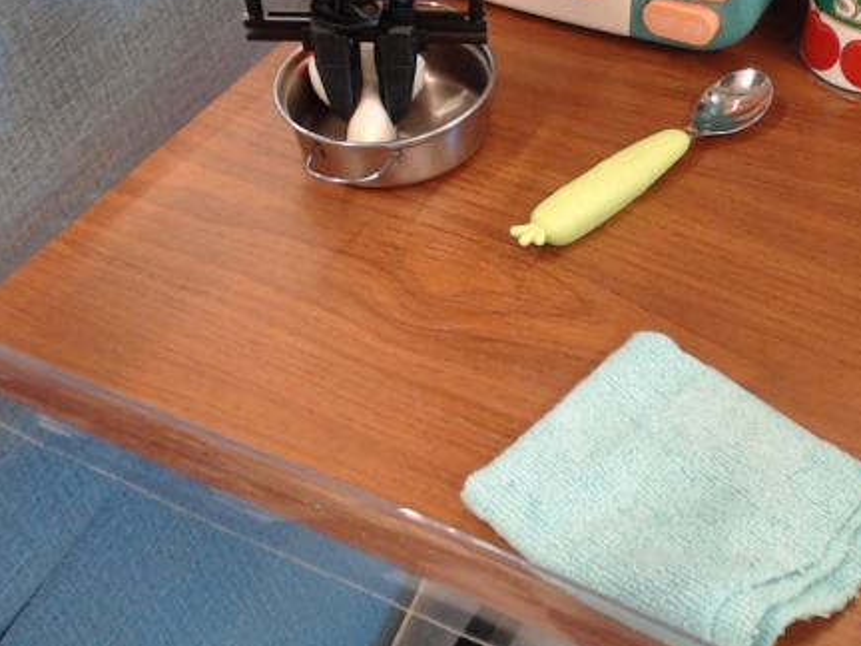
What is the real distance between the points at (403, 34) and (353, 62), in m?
0.04
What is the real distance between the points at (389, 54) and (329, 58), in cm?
2.5
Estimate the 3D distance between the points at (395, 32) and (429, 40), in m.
0.02
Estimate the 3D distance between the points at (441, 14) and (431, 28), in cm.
0.8
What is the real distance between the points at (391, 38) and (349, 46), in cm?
2.4
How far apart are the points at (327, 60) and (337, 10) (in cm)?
2.1
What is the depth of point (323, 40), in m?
0.50
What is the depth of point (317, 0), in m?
0.50
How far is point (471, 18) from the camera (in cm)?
51.1
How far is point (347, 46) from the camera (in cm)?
50.7
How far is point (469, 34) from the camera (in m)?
0.51
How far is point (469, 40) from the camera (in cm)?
51.6
